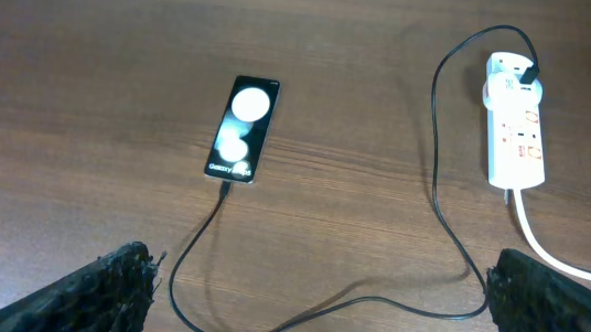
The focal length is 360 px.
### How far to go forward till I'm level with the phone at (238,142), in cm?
38.4 cm

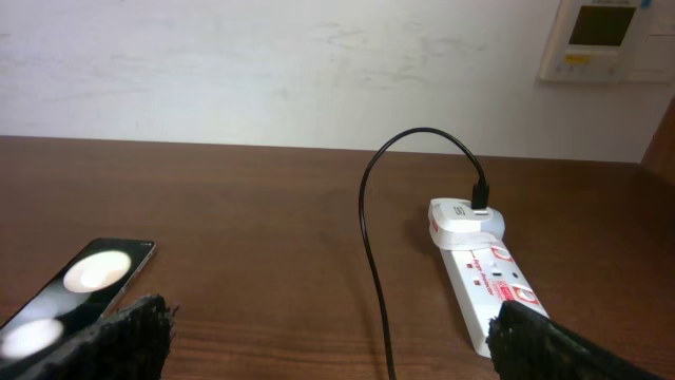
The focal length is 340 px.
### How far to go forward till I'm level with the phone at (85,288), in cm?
17.2 cm

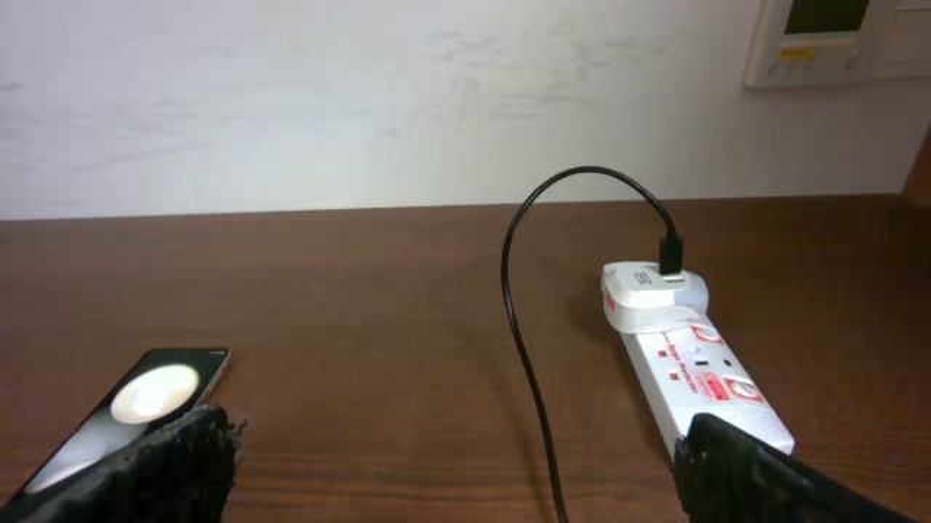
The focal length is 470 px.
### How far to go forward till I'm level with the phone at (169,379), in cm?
20.6 cm

